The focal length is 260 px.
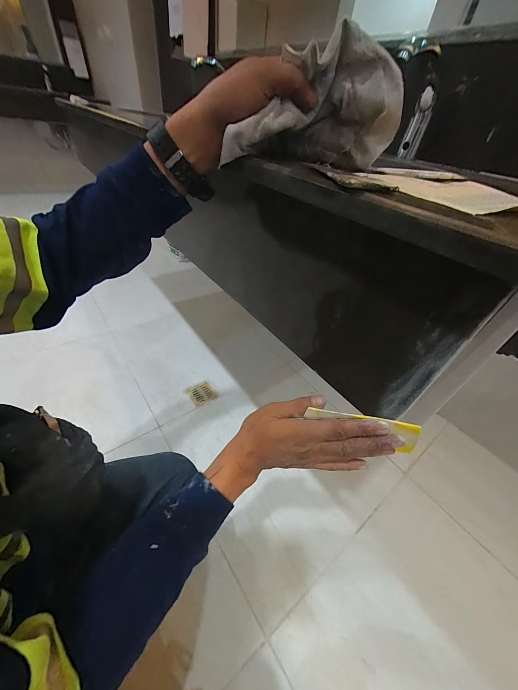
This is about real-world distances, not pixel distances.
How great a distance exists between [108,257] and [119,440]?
0.71 m

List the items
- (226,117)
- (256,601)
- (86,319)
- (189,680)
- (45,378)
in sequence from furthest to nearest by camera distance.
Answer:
1. (86,319)
2. (45,378)
3. (256,601)
4. (189,680)
5. (226,117)

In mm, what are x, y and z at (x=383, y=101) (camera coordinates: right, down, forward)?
(114, -224, 235)

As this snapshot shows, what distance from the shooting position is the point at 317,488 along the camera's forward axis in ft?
2.59

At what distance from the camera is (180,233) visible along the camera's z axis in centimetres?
39.5

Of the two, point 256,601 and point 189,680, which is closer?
point 189,680

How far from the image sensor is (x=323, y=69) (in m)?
0.24

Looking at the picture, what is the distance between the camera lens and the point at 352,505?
0.77m

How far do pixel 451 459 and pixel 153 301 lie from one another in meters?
1.54

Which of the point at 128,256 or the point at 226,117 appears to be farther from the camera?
the point at 128,256

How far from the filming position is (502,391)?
0.89 meters

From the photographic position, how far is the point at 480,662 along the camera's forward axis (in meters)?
0.55

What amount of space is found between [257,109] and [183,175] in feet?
0.32

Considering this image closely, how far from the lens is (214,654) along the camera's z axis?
0.53 meters

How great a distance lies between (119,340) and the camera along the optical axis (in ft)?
3.96

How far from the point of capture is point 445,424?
3.386 feet

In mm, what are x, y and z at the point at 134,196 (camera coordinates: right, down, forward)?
(-139, -166, 285)

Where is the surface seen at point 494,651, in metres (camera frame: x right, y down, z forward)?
(0.521, 0.677, 0.565)

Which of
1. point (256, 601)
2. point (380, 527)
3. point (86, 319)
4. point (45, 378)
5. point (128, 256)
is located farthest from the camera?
point (86, 319)

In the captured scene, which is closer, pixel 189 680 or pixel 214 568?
pixel 189 680

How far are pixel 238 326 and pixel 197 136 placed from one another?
113.4 cm

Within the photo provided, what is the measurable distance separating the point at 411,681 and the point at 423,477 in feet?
1.58

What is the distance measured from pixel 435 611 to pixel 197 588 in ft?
1.88
